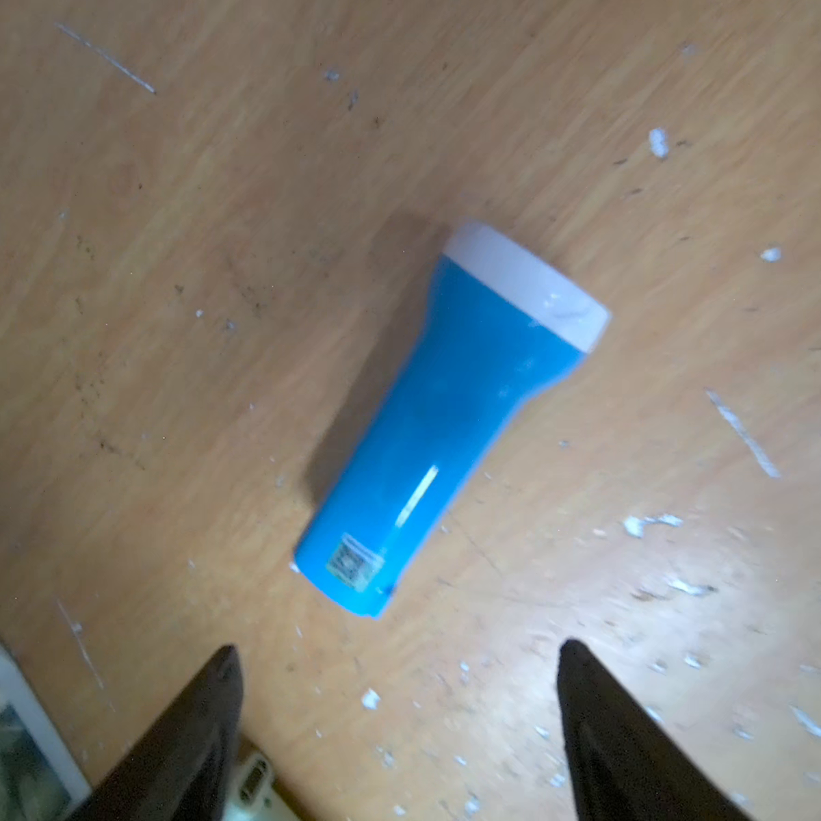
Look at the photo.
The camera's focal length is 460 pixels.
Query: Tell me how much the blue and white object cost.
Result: Can't tell from the photo
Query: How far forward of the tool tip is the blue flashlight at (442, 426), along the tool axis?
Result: 5.0 centimeters
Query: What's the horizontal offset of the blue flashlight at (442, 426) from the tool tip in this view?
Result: right 1.1 centimeters
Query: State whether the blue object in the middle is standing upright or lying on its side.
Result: Lying on its side
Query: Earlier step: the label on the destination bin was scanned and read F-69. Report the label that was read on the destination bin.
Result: F-69
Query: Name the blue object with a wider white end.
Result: It is a flashlight.
